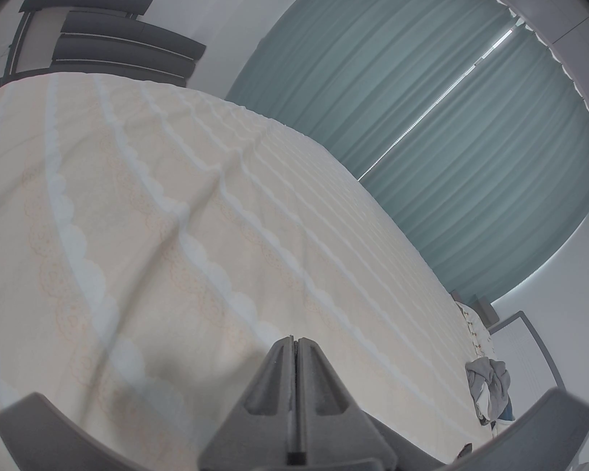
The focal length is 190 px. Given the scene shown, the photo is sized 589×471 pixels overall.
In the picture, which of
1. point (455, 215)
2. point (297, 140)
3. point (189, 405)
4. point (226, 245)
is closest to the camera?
point (189, 405)

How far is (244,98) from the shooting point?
1.620m

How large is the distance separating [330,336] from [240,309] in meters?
0.092

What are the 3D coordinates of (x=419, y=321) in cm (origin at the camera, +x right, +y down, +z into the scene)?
(26.8, 18.1, 33.1)

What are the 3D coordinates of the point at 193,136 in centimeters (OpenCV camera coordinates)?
(-14.4, -14.3, 23.3)

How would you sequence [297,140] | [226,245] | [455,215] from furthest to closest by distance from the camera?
[455,215] → [297,140] → [226,245]

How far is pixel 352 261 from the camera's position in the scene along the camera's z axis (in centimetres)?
28.9

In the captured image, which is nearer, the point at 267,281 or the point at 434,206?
the point at 267,281

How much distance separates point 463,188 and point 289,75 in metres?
1.653

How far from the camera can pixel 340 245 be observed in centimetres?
29.6

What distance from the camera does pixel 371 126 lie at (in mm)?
1237

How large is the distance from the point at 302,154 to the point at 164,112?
1.371ft

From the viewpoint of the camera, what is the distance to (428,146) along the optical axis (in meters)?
1.092

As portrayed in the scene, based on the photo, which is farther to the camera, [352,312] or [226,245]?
[352,312]

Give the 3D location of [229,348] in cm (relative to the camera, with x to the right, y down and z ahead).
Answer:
(-4.1, 7.0, 10.1)

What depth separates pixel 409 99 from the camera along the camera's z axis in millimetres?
1043

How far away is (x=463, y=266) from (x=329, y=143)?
1494 millimetres

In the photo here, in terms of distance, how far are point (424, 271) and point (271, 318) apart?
861 mm

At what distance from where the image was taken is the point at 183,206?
5.68 inches

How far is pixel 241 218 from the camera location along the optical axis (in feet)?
0.612

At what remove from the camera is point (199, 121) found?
0.903 ft

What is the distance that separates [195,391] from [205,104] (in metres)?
0.469

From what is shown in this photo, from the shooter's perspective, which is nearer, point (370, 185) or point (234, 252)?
point (234, 252)
